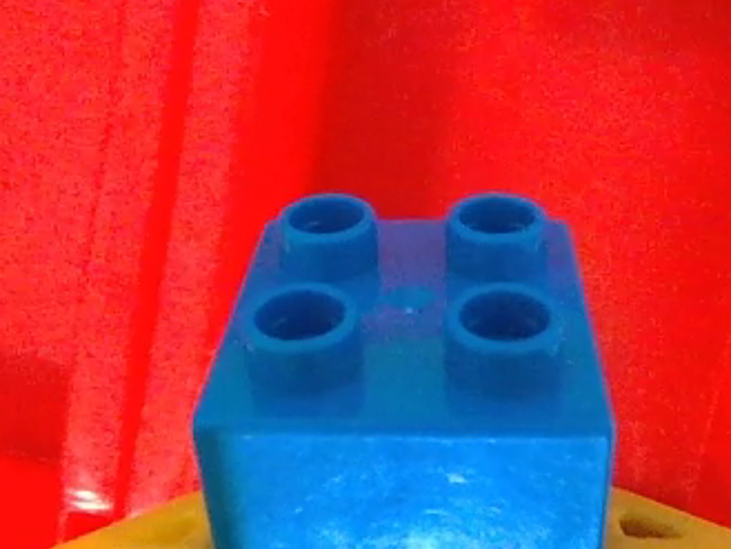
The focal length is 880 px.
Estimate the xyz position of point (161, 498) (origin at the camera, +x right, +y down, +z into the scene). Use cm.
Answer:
(-2.9, 3.2, 13.0)

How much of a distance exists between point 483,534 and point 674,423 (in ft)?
0.48

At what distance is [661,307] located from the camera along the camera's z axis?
194mm

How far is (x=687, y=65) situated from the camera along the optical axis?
183mm

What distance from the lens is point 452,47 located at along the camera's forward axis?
0.613 feet

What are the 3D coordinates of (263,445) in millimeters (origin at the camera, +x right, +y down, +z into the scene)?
(-7, 12, 64)

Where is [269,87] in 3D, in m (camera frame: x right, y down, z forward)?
(-0.014, -0.028, 0.130)

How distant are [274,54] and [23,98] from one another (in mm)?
95

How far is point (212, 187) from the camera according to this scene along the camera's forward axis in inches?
4.71

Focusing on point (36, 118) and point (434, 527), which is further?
point (36, 118)

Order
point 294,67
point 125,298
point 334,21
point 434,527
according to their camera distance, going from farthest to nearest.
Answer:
1. point 334,21
2. point 294,67
3. point 125,298
4. point 434,527

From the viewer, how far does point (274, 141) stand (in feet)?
0.47

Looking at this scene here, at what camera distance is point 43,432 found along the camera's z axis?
0.21 m

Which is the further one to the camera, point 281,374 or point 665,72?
point 665,72

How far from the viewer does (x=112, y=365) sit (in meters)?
0.13

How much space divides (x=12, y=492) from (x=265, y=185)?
0.11m

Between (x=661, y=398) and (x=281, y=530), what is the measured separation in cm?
15.0

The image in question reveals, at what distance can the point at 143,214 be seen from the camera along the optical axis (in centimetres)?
12.3

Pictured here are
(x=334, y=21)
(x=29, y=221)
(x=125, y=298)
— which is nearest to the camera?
(x=125, y=298)

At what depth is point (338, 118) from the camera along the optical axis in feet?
0.63
